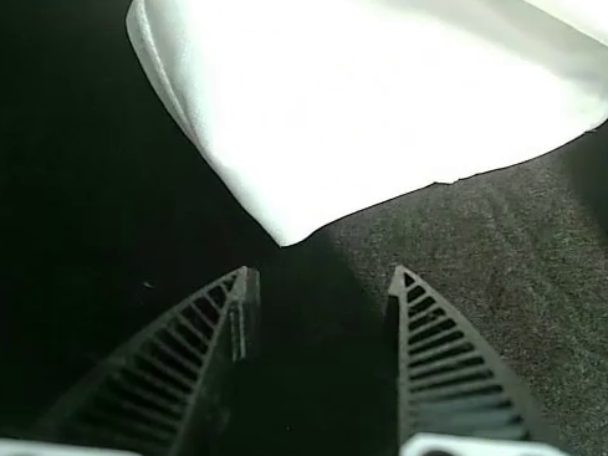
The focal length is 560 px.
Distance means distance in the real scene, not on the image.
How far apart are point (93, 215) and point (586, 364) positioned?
219 mm

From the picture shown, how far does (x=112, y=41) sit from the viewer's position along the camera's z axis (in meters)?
0.20

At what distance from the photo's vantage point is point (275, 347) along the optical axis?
0.25 metres

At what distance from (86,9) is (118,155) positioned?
0.178ft

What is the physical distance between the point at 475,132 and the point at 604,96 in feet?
0.16

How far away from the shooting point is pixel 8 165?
213 millimetres

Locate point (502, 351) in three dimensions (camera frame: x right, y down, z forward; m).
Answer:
(0.085, 0.053, 0.252)

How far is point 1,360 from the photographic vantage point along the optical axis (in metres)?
0.24

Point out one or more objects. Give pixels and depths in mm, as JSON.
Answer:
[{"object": "desk", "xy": [530, 269], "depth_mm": 239}]

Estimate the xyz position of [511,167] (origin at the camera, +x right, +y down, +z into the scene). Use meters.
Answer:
(0.080, -0.024, 0.223)

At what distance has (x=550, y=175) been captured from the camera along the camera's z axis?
0.23 metres

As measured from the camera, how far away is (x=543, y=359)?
10.01 inches

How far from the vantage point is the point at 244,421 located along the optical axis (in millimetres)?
257

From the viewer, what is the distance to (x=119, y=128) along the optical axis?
211 mm

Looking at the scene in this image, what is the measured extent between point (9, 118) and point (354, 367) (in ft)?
0.57

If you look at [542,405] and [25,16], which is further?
[542,405]

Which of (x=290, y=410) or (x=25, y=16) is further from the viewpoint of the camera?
(x=290, y=410)
